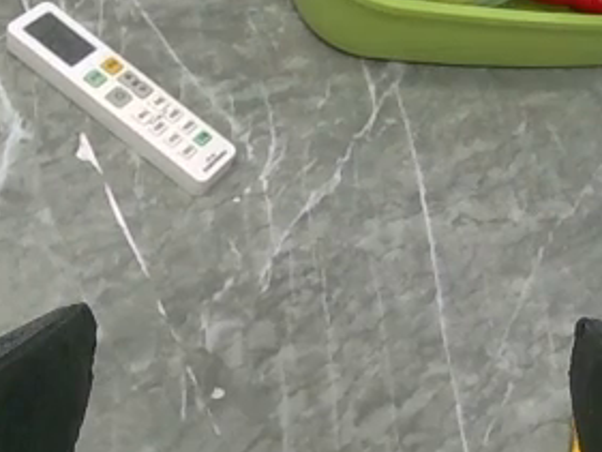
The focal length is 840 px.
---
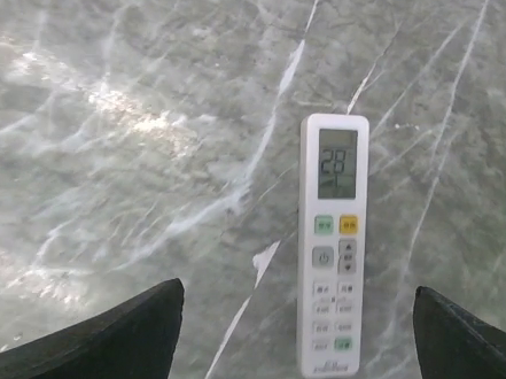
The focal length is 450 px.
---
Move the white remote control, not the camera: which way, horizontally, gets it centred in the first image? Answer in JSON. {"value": "right"}
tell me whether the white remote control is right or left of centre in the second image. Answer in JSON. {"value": "right"}
